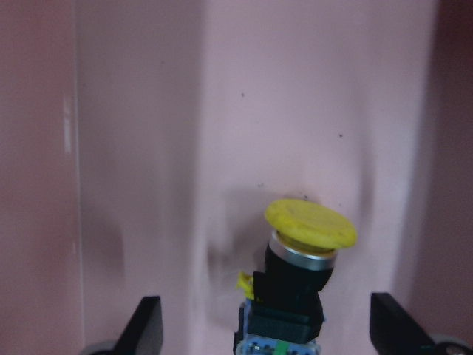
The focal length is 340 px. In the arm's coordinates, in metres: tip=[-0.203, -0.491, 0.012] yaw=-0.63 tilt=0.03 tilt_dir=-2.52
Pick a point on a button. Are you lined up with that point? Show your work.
Button: at (300, 265)
Spot straight below the gripper: (263, 302)
Gap right in the image ≈ 0.013 m
Gap up in the image ≈ 0.026 m
Image right, in the arm's axes = (cos(yaw), sin(yaw)) = (cos(-0.63), sin(-0.63)) = (0.808, -0.589)
Image up, in the arm's axes = (-sin(yaw), cos(yaw)) = (0.589, 0.808)
Move = gap right · image right + gap up · image up = 0.013 · (0.808, -0.589) + 0.026 · (0.589, 0.808) = (0.026, 0.013) m
Goal = tip + move = (-0.203, -0.491) + (0.026, 0.013) = (-0.177, -0.478) m
Length of the move = √(0.026² + 0.013²) = 0.029 m
Lined up (within 0.02 m)? 0.029 ≥ 0.02, so no
